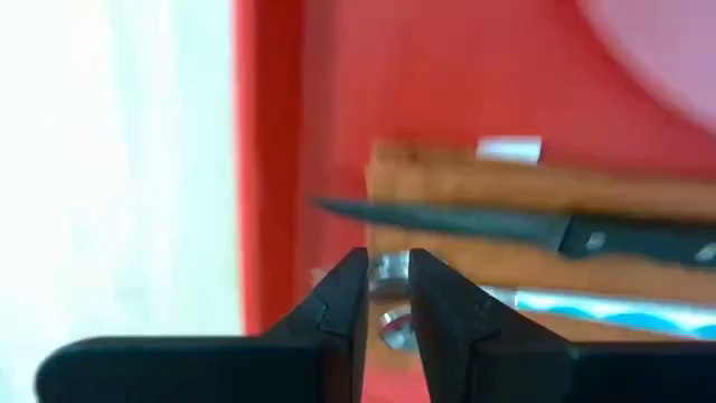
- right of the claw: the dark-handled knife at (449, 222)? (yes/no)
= Yes
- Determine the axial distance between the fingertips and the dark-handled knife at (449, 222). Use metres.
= 0.041
